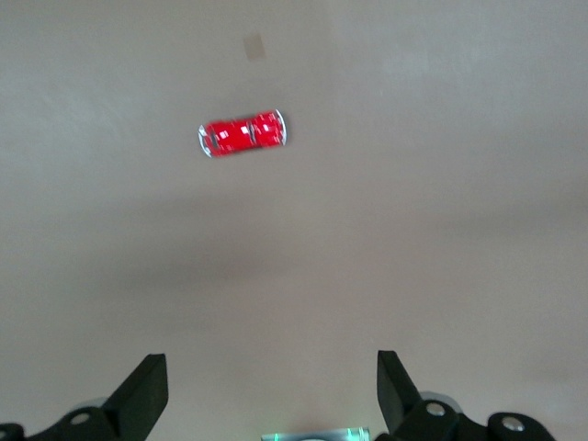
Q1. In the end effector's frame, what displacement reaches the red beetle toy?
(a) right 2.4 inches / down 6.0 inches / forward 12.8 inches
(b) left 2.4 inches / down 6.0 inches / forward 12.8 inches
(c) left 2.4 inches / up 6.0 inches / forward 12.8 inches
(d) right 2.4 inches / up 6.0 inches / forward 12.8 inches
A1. (c)

